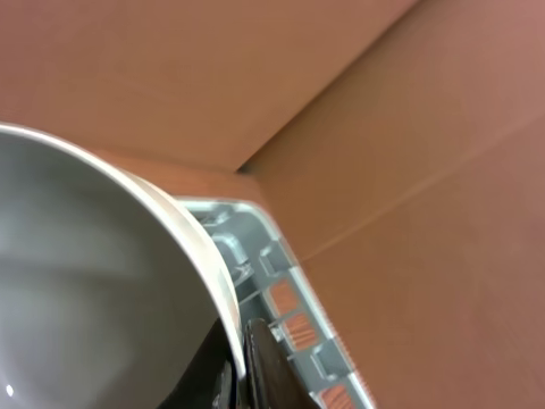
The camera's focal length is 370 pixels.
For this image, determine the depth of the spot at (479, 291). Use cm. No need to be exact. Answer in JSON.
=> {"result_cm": 45}
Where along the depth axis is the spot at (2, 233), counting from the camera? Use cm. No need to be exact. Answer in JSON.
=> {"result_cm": 13}
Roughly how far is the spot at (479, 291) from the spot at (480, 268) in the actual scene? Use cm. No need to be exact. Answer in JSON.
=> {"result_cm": 3}
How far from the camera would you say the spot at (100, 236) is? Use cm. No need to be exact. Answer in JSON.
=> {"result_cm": 14}
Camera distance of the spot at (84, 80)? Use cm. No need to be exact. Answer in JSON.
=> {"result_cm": 31}
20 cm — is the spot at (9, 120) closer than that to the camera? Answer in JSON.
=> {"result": false}
